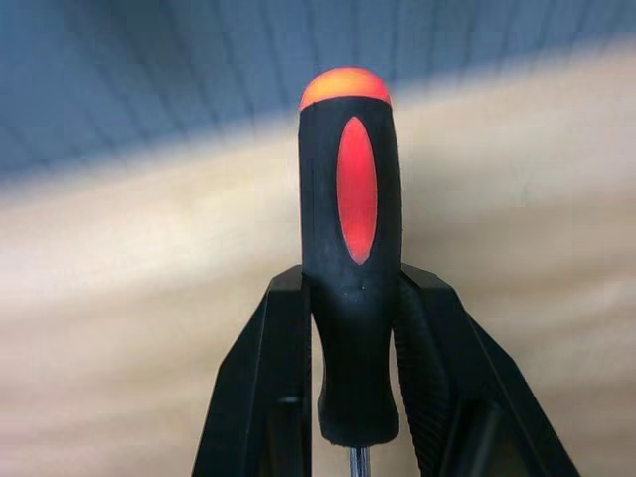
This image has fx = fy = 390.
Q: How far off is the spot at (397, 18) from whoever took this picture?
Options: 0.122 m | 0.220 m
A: 0.220 m
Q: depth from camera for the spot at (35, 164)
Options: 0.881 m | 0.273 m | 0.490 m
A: 0.273 m
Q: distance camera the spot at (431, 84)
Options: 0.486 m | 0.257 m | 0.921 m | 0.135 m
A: 0.257 m
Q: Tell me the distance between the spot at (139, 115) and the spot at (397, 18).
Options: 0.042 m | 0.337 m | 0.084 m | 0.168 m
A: 0.168 m
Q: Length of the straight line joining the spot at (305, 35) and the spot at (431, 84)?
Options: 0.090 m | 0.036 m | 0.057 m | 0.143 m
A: 0.090 m
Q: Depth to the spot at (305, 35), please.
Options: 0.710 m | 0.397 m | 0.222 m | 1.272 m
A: 0.222 m
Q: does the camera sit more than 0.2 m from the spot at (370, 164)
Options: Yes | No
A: No
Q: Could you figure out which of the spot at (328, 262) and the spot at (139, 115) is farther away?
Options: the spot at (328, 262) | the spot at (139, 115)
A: the spot at (139, 115)
